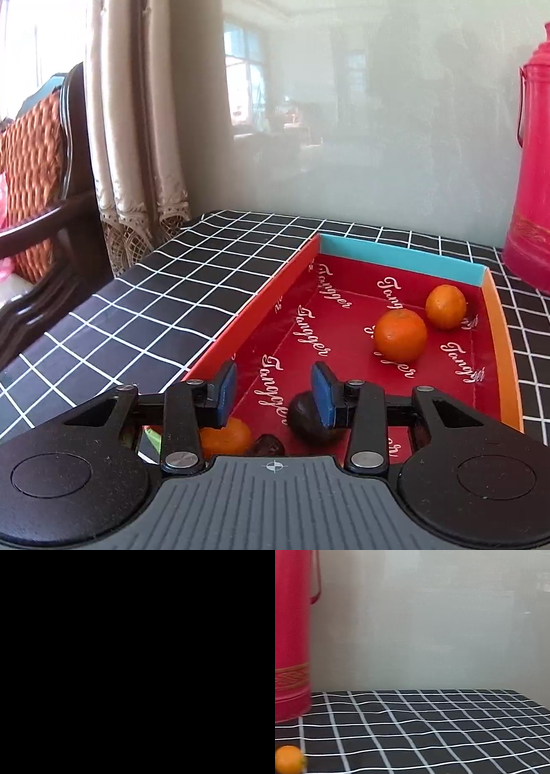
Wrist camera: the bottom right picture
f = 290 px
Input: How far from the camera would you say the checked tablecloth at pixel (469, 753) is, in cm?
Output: 35.9 centimeters or so.
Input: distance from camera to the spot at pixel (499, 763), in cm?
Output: Maybe 34.1 centimeters.
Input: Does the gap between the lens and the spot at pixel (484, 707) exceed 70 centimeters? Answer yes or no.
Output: no
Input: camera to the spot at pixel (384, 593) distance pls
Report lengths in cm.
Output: 54.0 centimeters from the camera.
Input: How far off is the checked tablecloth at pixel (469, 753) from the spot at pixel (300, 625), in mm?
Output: Somewhere around 284 millimeters.
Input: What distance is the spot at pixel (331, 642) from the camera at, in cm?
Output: That's 51.7 centimeters.
